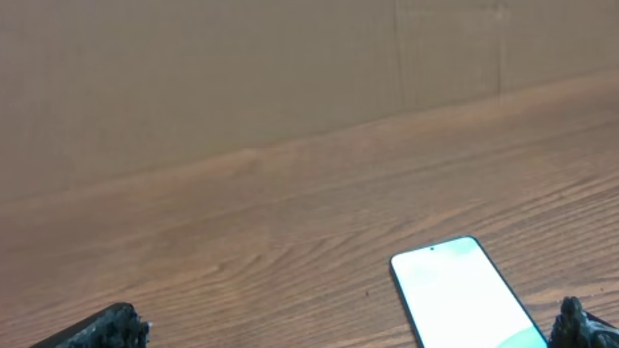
**Question:** Say the depth of the spot at pixel x=469, y=167.
**Answer:** 46 centimetres.

**Question:** Say the depth of the spot at pixel x=23, y=146.
**Answer:** 61 centimetres.

**Question:** Say the depth of the spot at pixel x=485, y=20.
**Answer:** 57 centimetres.

